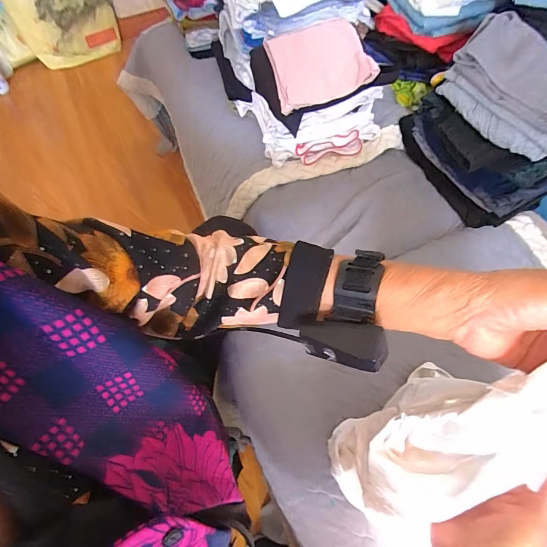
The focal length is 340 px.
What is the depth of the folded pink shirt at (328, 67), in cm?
61.0
